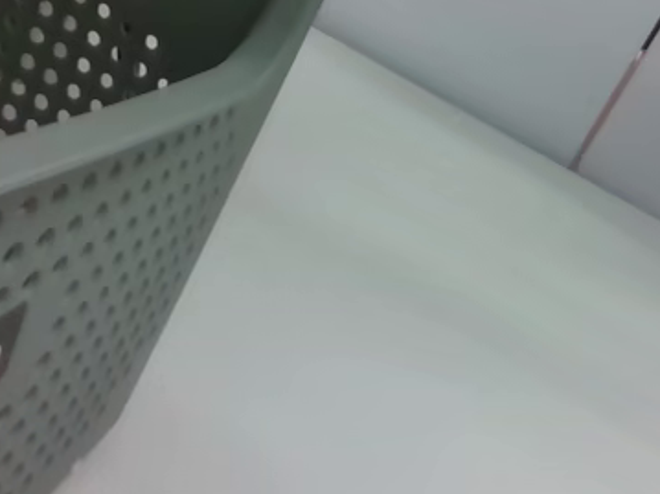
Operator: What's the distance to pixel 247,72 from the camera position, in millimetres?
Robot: ~259 mm
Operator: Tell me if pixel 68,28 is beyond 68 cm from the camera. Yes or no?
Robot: no
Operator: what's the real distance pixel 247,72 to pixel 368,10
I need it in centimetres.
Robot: ~63.2 cm
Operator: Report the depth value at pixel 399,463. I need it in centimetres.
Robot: ~43.8 cm
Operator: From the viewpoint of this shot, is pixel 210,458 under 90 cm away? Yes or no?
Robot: yes
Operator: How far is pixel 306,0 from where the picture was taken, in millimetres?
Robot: ~266 mm
